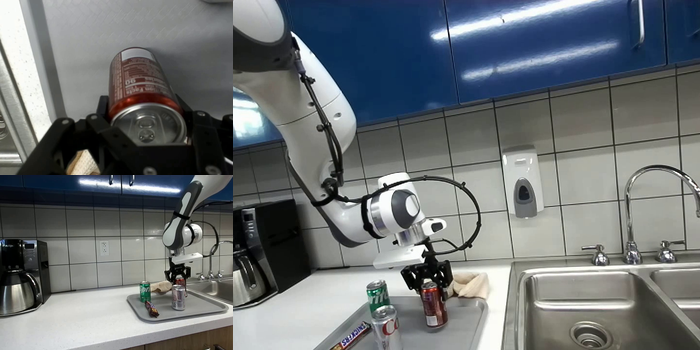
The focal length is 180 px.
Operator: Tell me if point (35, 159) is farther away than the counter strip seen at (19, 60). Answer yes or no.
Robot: no
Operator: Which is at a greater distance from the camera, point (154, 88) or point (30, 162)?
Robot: point (154, 88)
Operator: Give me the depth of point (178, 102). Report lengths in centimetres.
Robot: 14.6
